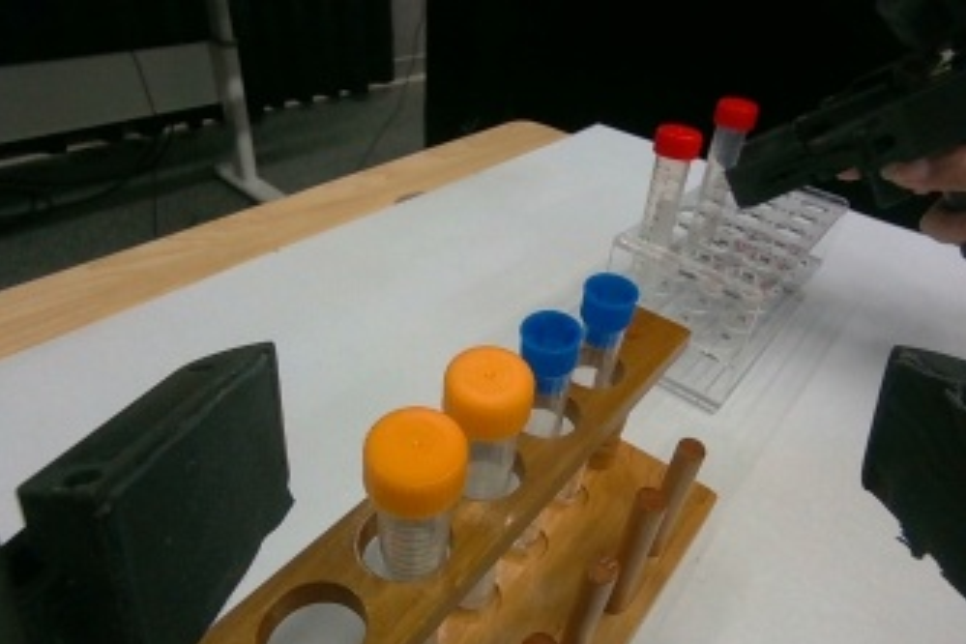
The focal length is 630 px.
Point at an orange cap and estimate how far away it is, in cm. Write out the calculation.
Location: (416, 448)
Opposite edges: (414, 407), (414, 517)
Size in the image = 517 - 407 = 110 px
Real size: about 2.2 cm
Distance from the camera = focal length * real size / size in the image = 630 * 2.2 / 110 = 12.6 cm
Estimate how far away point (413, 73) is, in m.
2.764
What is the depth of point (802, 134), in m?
0.345
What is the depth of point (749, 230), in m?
0.348
